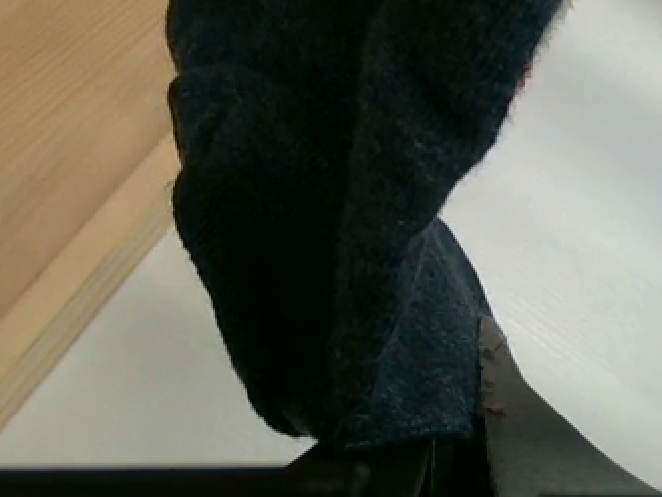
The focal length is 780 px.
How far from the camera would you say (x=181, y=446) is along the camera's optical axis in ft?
1.202

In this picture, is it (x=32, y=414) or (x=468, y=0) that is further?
(x=32, y=414)

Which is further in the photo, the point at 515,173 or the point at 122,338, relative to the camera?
the point at 515,173

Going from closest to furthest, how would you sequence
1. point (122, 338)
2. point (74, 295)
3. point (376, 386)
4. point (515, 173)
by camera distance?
point (376, 386), point (74, 295), point (122, 338), point (515, 173)

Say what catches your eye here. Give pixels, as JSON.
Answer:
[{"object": "navy sock", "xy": [366, 118]}]

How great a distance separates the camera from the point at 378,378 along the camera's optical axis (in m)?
0.090

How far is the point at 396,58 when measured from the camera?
69 millimetres

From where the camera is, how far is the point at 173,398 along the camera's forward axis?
37.4 cm

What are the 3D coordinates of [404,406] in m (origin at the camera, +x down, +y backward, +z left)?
(0.020, -0.098, -0.009)

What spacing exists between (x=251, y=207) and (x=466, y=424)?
0.037m

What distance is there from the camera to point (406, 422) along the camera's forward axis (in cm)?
9.2

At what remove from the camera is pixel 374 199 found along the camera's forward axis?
0.245 feet

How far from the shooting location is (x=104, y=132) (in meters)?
0.423

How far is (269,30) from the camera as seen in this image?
0.296 ft

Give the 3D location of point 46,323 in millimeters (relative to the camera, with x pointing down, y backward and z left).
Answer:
(29, -328, 111)

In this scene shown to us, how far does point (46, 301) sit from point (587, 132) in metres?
0.357

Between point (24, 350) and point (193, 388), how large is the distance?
8.3cm

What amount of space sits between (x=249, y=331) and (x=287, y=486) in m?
0.054
